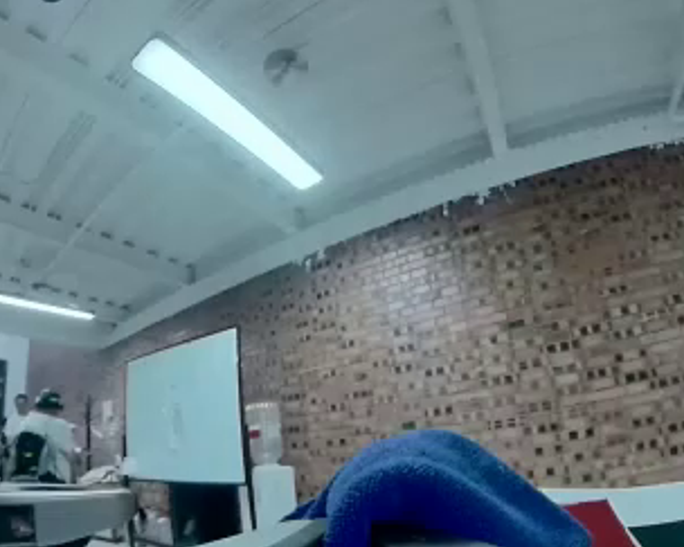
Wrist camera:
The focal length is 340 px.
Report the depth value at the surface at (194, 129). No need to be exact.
241 cm
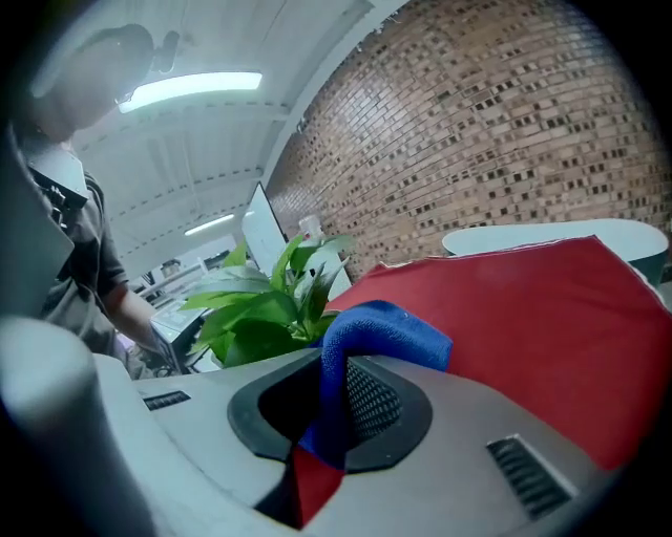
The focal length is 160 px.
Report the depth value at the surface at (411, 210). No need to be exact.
131 cm
